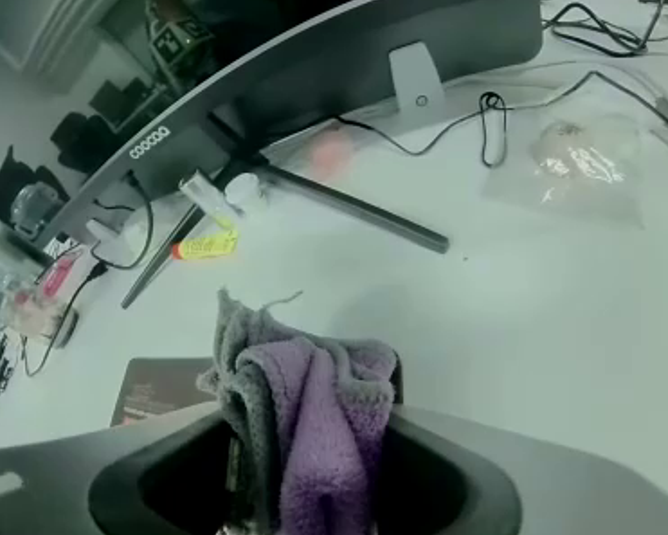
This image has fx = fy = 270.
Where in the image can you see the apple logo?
This photo doesn't show any apple logo.
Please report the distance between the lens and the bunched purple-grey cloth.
~7.4 cm.
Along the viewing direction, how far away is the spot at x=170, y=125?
~14.6 cm.
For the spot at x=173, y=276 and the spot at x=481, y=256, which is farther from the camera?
The spot at x=173, y=276.
